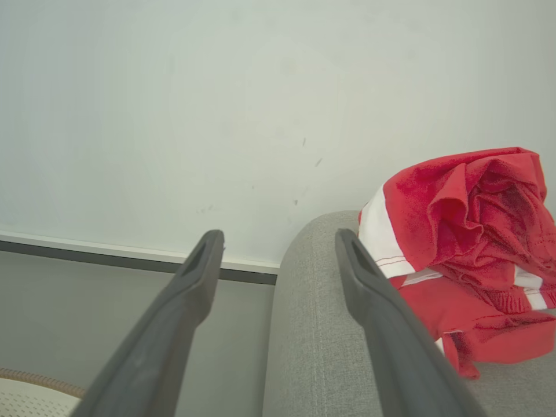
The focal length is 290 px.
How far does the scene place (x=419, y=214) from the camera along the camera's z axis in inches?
9.10

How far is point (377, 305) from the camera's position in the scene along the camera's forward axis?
0.075 meters

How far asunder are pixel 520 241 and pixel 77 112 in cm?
67.7

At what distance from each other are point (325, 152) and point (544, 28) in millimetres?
368

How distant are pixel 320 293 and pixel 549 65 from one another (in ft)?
1.645

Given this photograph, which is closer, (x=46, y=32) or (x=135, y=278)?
(x=46, y=32)

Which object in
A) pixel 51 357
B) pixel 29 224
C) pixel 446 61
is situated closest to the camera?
pixel 446 61

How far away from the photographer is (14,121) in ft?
1.841

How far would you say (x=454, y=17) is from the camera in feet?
1.334

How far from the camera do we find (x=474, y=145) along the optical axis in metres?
0.492

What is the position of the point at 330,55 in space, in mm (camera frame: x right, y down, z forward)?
(82, -237, 451)

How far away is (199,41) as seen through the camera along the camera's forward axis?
18.17 inches

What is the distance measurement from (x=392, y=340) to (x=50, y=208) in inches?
32.00

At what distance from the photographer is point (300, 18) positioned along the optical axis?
0.431 m

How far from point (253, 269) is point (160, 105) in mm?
394

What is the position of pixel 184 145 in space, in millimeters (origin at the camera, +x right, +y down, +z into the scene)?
(-177, -118, 551)

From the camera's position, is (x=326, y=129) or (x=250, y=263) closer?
(x=326, y=129)

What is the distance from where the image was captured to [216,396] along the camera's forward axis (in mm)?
498

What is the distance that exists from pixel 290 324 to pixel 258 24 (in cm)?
43.1

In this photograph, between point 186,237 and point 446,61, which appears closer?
point 446,61

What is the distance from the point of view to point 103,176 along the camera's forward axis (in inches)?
23.76

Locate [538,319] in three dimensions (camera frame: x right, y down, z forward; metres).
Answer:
(0.191, 0.081, 0.187)

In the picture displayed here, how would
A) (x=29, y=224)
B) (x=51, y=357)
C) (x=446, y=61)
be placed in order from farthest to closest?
(x=29, y=224), (x=51, y=357), (x=446, y=61)
